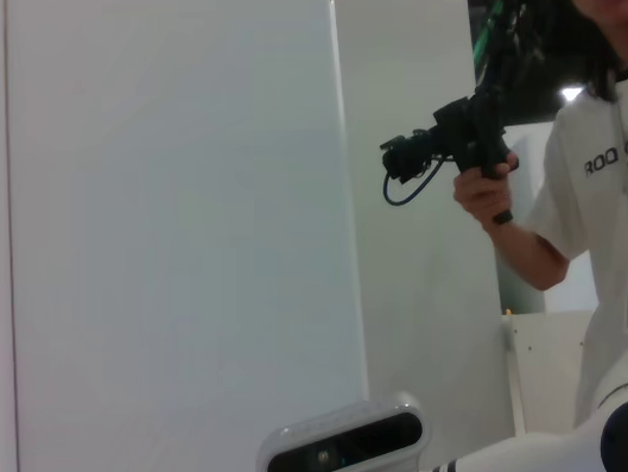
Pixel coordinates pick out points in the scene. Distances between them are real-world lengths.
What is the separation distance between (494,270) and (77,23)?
1221 mm

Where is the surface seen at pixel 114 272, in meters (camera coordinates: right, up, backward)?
(-0.216, -0.040, -0.788)

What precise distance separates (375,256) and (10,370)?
1144 millimetres

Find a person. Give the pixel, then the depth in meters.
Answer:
[615,170], 1.060 meters

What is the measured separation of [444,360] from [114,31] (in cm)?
118.3

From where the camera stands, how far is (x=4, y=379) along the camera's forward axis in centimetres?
76.2

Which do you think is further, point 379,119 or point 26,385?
point 379,119

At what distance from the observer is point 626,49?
3.448ft

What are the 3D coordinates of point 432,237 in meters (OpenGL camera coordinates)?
(0.295, -0.003, -1.794)

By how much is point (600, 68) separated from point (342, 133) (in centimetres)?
52.4

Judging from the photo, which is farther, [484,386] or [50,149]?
[484,386]

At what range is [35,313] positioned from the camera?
30.89 inches

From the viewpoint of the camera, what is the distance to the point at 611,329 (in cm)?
100.4

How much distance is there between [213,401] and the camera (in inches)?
30.38

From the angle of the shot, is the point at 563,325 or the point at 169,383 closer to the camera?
the point at 169,383

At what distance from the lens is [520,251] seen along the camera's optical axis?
1129 millimetres

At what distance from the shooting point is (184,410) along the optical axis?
773 mm

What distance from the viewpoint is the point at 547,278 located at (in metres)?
1.16
